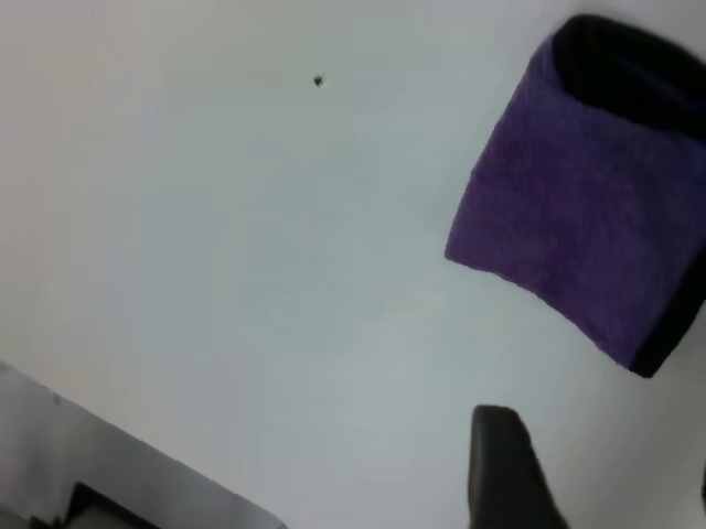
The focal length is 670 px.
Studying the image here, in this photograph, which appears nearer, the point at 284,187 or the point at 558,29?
the point at 558,29

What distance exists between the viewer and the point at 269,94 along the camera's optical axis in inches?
12.48

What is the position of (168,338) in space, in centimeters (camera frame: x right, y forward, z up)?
(-10.2, 38.4, -3.9)

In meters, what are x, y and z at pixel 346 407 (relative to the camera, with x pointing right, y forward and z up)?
(0.000, 0.364, -0.075)

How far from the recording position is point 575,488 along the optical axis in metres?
0.34

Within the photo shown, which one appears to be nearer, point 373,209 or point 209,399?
point 373,209

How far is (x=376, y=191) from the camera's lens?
1.045ft

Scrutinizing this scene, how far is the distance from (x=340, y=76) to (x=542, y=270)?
12.5cm

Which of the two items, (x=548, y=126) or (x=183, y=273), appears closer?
(x=548, y=126)

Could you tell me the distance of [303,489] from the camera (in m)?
0.39

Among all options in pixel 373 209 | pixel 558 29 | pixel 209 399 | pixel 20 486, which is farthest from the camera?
pixel 20 486

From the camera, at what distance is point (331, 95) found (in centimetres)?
30.9

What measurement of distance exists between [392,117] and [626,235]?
112 mm

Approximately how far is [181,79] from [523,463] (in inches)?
10.92

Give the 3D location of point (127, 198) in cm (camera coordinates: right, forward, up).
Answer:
(-11.7, 36.0, 3.8)

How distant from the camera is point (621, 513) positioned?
0.33 metres

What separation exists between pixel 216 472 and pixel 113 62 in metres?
0.24

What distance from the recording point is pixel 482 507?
9.1cm

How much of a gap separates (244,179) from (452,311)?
123mm

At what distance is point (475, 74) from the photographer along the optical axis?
0.29m

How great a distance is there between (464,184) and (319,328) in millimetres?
109

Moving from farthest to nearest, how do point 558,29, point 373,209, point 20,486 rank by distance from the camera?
point 20,486 > point 373,209 > point 558,29

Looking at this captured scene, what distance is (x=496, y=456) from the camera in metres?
0.10
